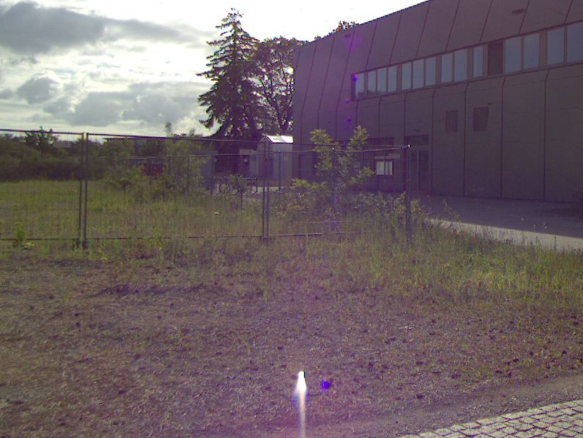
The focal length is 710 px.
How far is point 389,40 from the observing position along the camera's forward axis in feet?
131

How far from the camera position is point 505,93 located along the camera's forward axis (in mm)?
31115

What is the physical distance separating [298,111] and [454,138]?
1858 centimetres

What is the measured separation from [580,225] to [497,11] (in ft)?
55.9

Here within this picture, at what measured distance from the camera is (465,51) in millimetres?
33979

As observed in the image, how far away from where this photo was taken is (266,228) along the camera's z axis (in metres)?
13.8

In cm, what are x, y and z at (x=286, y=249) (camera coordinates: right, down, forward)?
(-6, 47, 1192)

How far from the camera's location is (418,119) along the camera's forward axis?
37554 millimetres

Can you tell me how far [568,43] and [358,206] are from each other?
18.0 metres

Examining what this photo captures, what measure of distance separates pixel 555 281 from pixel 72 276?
19.8 feet

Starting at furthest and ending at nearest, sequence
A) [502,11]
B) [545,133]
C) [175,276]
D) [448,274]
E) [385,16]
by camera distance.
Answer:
[385,16] → [502,11] → [545,133] → [448,274] → [175,276]

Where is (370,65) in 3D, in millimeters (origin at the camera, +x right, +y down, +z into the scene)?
(4901, -9035, 43141)

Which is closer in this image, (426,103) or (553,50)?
(553,50)

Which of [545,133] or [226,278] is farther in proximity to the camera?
[545,133]

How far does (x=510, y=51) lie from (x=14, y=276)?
29.5 meters

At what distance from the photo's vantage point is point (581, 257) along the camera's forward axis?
10.5 metres

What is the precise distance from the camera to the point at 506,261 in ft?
33.1

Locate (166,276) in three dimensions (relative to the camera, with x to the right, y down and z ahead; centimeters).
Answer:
(-150, 66, 888)

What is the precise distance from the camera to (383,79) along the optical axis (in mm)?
40868

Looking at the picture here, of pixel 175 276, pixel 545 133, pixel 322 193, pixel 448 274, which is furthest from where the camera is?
pixel 545 133

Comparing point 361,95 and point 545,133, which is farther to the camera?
point 361,95

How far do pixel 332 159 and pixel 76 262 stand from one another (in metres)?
10.5

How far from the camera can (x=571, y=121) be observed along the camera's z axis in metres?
27.7
